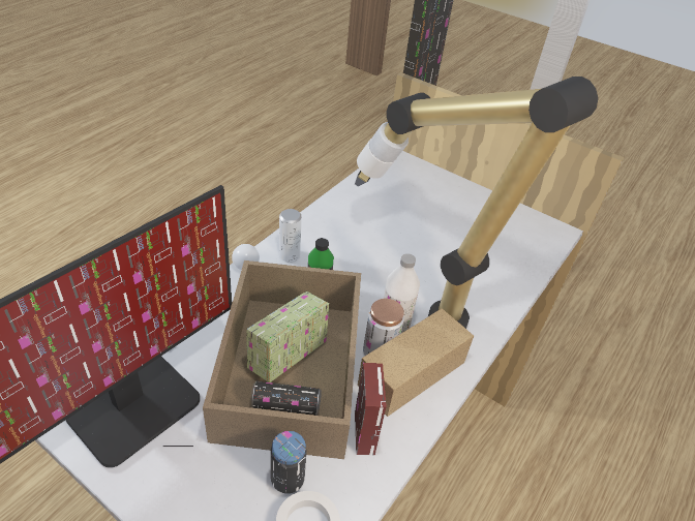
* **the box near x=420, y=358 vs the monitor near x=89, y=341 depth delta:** 23 cm
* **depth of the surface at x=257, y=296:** 138 cm
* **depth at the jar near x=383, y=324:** 121 cm
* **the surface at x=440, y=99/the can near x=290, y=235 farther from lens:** the can near x=290, y=235
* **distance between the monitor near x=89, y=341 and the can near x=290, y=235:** 58 cm
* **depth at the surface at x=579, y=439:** 220 cm
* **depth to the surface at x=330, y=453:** 112 cm
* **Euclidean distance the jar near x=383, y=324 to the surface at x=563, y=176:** 75 cm
